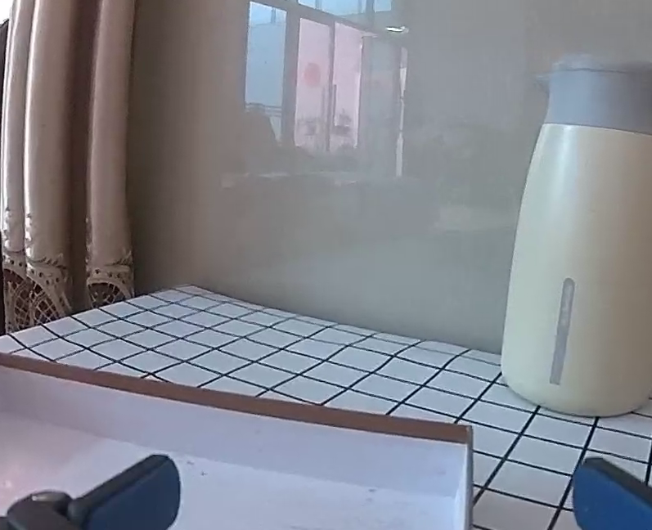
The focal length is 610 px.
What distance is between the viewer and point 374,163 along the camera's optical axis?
2.079 ft

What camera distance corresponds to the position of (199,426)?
35.4cm

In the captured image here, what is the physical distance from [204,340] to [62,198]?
33.2 cm

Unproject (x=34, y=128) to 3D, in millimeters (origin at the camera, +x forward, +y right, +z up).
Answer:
(715, -378, 182)

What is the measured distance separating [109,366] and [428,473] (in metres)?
0.309

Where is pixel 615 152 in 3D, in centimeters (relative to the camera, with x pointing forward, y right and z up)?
(39.9, 20.5, 8.5)

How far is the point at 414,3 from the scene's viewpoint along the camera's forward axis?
23.10 inches

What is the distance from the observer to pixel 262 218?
724 millimetres

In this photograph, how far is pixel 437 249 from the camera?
1.990 ft

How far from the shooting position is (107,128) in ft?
2.453

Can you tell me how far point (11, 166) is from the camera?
744 mm

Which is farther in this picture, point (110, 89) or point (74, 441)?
point (110, 89)

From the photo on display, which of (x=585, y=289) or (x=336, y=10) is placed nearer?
(x=585, y=289)

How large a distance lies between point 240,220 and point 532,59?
0.390m

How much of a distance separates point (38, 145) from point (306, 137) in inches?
13.87

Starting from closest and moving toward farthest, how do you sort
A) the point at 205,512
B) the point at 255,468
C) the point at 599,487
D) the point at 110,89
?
the point at 599,487 < the point at 205,512 < the point at 255,468 < the point at 110,89

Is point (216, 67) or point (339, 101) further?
point (216, 67)

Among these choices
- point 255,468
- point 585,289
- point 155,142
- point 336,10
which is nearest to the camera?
point 255,468

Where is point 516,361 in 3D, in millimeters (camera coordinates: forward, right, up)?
(465, 151, -76)

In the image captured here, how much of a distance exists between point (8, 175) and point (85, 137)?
0.122 meters

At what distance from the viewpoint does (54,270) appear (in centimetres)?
75.5

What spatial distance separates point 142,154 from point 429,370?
1.726 feet

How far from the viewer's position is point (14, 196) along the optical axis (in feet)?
2.458
